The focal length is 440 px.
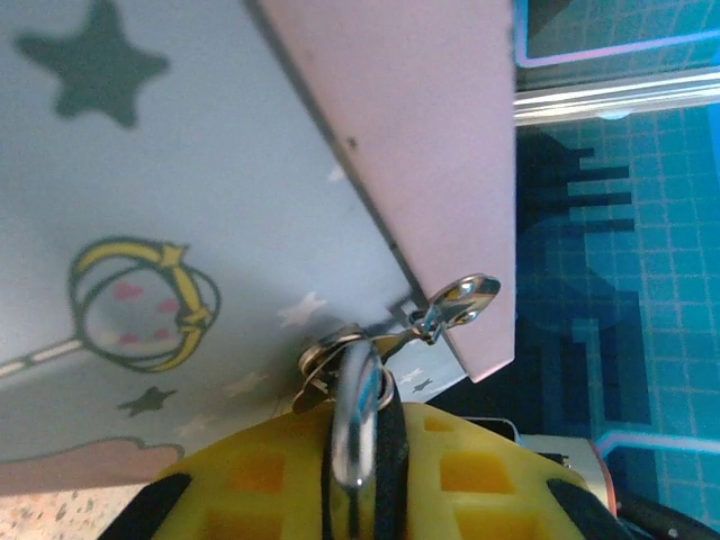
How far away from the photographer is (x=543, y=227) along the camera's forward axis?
26.68 inches

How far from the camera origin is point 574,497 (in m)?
0.059

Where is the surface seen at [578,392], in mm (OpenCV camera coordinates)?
(300, 165, 591)

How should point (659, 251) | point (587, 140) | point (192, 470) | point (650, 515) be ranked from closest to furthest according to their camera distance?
point (192, 470) < point (650, 515) < point (659, 251) < point (587, 140)

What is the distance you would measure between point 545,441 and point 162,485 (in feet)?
1.410

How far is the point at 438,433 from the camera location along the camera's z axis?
77 mm

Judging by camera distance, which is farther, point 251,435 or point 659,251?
point 659,251

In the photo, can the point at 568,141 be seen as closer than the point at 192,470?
No

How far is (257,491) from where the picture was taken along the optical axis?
6.3 cm

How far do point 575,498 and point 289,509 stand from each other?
0.038m

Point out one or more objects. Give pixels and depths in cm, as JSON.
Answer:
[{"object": "padlock", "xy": [356, 388], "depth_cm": 6.1}]

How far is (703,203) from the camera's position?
612 mm

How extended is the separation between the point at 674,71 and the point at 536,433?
0.558 metres

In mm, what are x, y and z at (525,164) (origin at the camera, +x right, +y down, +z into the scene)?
(278, -172, 720)

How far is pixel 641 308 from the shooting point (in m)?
0.597

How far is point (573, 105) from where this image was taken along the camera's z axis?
69.9 cm

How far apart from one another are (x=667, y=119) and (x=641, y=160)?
0.075m

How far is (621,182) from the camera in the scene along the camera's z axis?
2.154 feet
